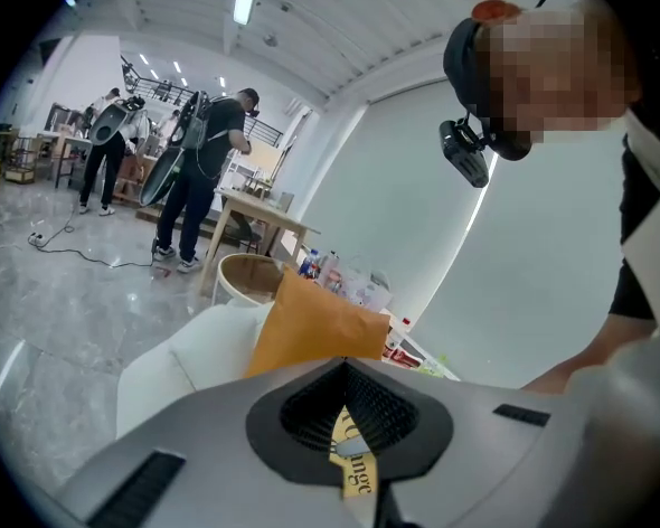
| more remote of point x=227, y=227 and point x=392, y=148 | Point x=227, y=227. |
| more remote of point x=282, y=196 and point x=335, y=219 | Point x=282, y=196. |
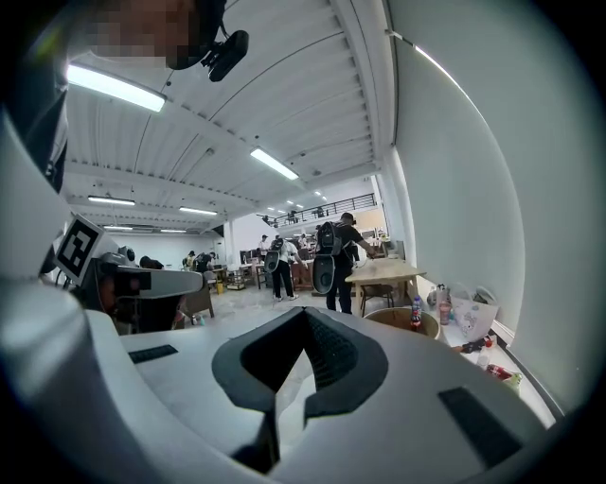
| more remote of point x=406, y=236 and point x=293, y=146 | Point x=293, y=146. |
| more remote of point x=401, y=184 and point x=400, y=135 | Point x=401, y=184. |
